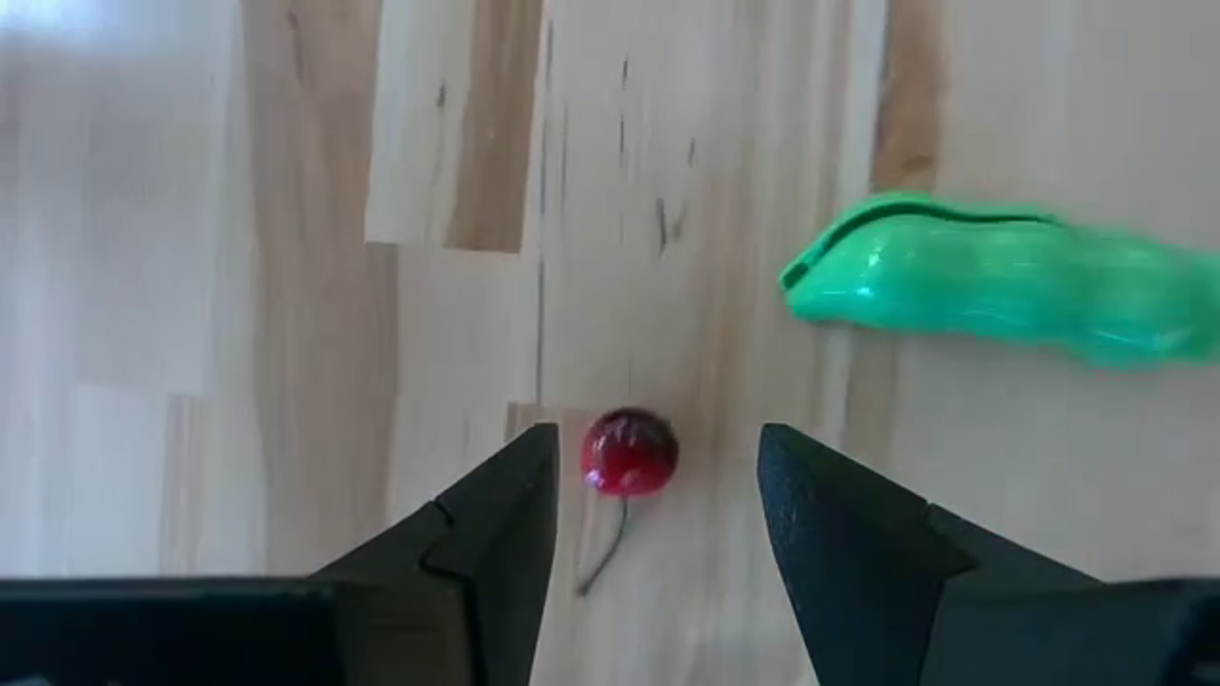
Edge to edge, the small red cherry spans 2.5 cm.
The small red cherry has a depth from the camera of 15.2 cm.
The z-distance from the camera to the green cucumber is 13.2 cm.
As the crow flies, the green cucumber at (1003, 296) to the small red cherry at (630, 452) is 9.0 cm.
